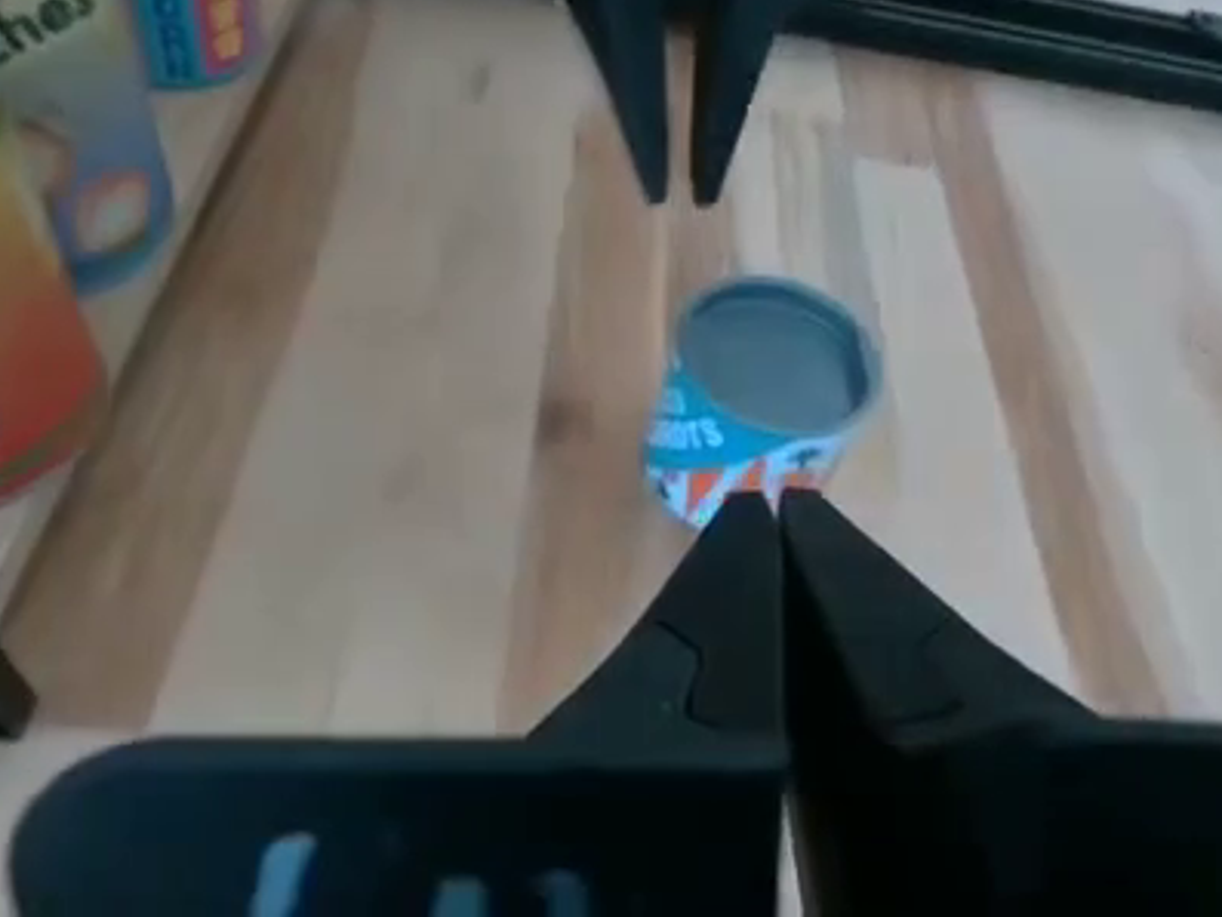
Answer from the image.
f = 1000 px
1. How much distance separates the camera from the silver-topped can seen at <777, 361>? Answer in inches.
Roughly 11.9 inches.
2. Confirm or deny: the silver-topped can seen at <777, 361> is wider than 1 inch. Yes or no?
Yes.
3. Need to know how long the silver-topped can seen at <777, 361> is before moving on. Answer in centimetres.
Roughly 8.2 centimetres.
